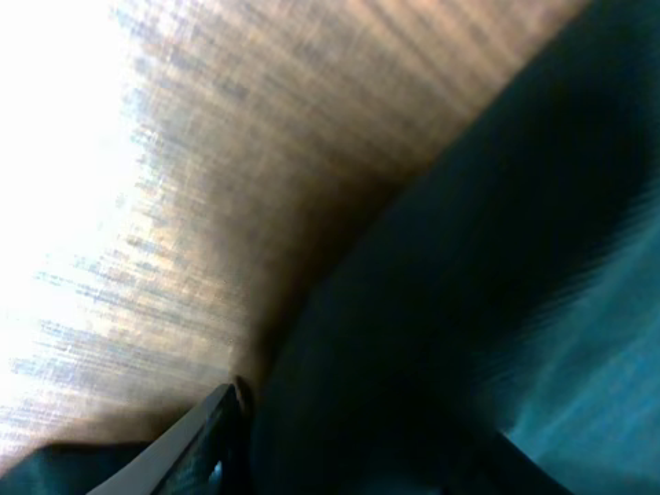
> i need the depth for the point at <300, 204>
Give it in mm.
83 mm
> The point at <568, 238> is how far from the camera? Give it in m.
0.088 m
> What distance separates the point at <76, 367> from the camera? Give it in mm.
88 mm
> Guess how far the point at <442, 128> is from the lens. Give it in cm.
8.3 cm
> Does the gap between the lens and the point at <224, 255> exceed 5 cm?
Yes
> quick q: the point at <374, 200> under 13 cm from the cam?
Yes
